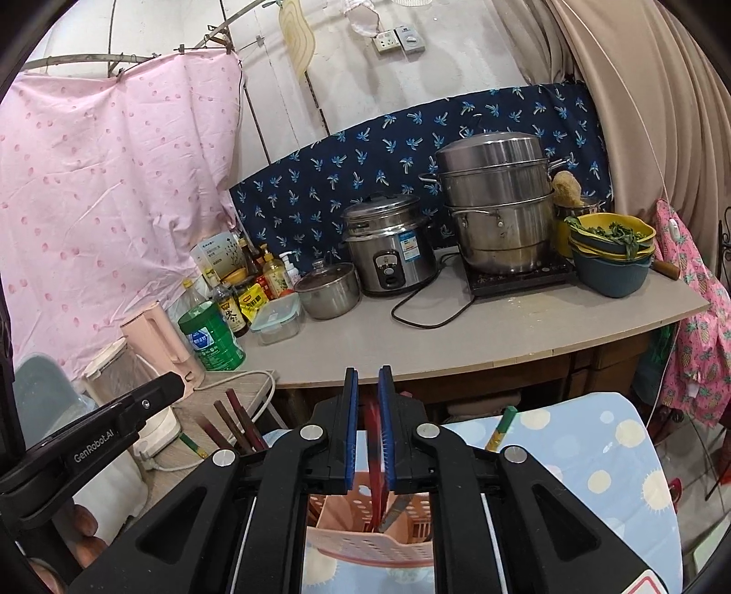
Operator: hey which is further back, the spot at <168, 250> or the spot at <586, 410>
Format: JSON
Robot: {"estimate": "spot at <168, 250>"}
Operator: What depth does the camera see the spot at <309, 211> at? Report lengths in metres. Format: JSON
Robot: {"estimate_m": 1.023}
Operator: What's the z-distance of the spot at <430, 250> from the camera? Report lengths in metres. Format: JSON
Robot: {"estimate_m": 0.782}
